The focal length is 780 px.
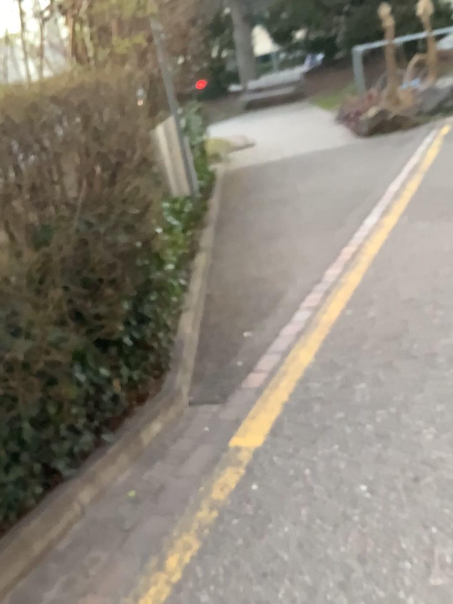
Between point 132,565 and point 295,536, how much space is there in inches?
20.8

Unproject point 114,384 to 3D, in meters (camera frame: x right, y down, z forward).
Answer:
(-0.47, 0.34, 3.22)

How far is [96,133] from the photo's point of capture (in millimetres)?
3078

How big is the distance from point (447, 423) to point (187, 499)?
100 centimetres

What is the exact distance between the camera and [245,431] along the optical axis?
3.22 m

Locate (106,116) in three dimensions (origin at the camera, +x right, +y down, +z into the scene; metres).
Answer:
(-0.48, -0.74, 3.16)

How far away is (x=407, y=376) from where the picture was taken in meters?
3.40

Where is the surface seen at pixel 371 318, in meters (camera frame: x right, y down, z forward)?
(0.77, 0.09, 4.21)

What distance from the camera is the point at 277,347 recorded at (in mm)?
4077

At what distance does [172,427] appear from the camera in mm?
3346

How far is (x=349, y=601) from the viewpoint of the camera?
208 cm

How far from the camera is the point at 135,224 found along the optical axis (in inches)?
135

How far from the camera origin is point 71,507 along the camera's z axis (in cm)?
275

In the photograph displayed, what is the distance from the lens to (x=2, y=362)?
2567 millimetres
